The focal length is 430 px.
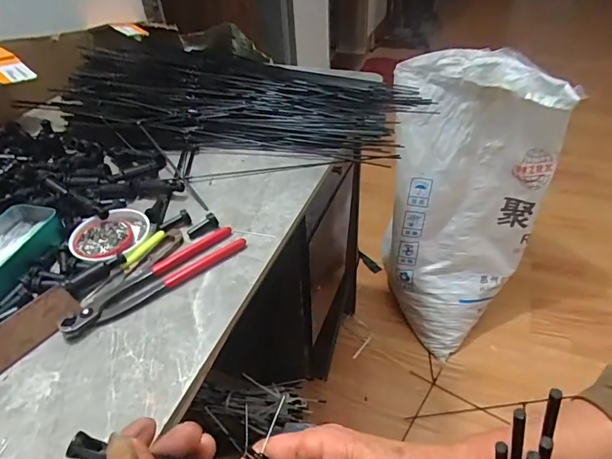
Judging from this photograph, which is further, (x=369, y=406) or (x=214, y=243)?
(x=369, y=406)

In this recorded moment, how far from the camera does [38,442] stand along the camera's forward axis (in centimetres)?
34.2

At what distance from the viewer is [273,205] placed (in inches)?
22.48

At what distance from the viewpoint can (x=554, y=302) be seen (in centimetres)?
150.4

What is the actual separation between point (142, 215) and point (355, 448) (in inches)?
15.79

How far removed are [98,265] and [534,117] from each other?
3.282 ft

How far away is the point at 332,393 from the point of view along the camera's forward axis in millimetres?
1202

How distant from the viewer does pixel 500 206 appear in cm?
115.3

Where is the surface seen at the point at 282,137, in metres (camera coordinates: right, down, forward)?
(-0.038, -0.145, 0.680)

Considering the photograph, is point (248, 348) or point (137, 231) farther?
point (248, 348)

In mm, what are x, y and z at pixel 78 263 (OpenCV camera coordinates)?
(-254, 38, 485)

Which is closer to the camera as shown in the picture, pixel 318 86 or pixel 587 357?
pixel 318 86

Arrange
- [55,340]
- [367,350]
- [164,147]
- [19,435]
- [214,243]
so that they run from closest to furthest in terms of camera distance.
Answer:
[19,435] → [55,340] → [214,243] → [164,147] → [367,350]

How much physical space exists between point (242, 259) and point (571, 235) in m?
1.704

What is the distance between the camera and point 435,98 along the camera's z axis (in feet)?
3.452

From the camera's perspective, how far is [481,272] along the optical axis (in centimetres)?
124.7

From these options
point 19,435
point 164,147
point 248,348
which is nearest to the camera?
point 19,435

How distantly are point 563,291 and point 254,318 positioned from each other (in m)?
1.152

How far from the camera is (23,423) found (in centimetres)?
35.7

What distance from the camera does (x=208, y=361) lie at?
402 mm

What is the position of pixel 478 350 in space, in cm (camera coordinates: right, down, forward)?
(52.5, 36.9, 131.9)

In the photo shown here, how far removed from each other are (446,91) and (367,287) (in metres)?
0.749

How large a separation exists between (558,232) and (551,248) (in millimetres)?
104
